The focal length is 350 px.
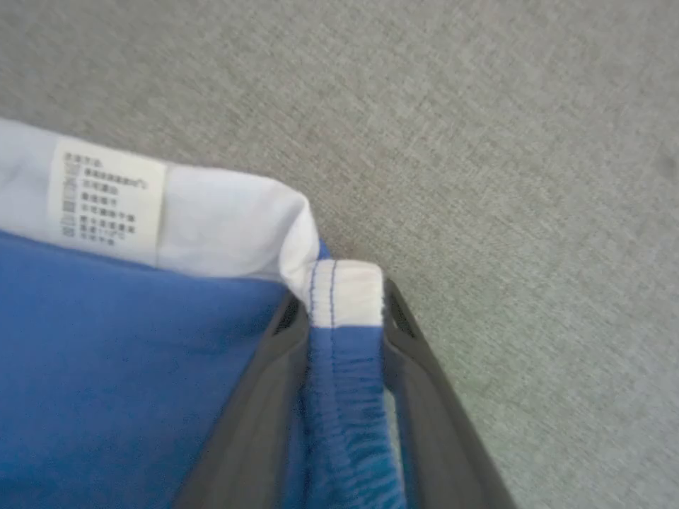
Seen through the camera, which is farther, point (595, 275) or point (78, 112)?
point (595, 275)

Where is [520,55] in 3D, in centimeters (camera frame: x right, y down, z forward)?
(5.4, -6.0, 10.4)

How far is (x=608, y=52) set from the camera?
110mm

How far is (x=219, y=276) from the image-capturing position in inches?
3.70

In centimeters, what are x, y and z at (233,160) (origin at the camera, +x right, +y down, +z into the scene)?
(-2.8, -2.5, 9.2)

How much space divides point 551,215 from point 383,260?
0.178 ft

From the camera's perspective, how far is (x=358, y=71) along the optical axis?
96mm

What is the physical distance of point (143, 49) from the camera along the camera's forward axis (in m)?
0.088

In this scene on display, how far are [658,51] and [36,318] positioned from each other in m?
0.205

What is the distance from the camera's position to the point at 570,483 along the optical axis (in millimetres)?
113

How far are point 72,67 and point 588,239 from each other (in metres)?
0.154

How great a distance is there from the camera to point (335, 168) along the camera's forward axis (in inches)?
3.79

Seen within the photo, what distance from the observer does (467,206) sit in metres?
0.103

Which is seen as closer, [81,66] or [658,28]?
[81,66]

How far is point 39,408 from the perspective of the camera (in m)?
0.087

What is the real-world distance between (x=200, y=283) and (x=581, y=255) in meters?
0.113

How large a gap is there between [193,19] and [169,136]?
32 mm

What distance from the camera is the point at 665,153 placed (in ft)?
0.375

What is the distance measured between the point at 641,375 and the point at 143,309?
15.5 centimetres

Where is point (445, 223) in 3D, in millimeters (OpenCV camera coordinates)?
(31, -9, 102)
